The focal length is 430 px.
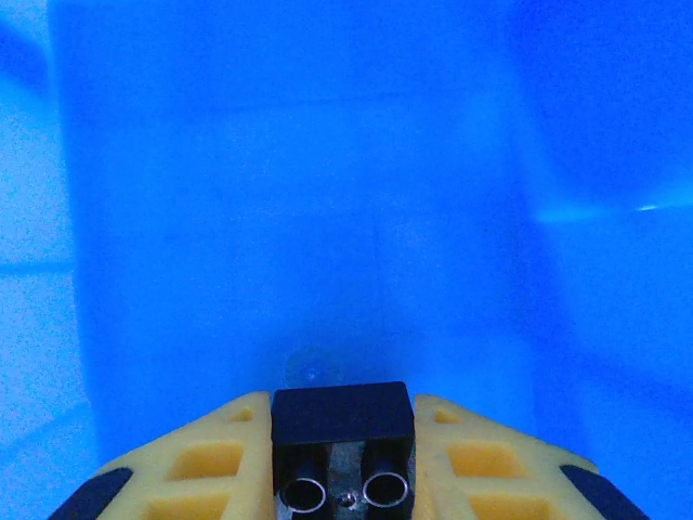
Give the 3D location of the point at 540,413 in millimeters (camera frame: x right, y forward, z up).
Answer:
(57, 120, -43)

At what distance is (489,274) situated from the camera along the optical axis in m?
0.119

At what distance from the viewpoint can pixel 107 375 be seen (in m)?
0.117

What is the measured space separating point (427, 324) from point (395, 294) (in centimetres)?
1.2

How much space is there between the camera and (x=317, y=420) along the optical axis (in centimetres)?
7.9

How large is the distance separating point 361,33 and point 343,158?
1.39 inches

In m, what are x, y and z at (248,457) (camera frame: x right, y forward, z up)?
(-0.014, 0.066, -0.031)

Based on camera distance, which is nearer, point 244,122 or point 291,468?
point 291,468

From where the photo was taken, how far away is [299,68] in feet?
0.384

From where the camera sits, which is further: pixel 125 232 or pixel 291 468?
pixel 125 232

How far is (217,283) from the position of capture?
118 millimetres

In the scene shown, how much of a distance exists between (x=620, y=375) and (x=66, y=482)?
0.513 feet

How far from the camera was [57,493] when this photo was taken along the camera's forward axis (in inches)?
4.32

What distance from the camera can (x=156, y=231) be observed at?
117 mm

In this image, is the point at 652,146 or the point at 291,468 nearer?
the point at 291,468

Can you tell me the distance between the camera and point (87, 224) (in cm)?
11.6

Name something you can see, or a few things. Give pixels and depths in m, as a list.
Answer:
- blue floor [326, 217]: 0.118 m
- black lego [343, 416]: 0.080 m

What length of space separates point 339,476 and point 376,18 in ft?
0.375
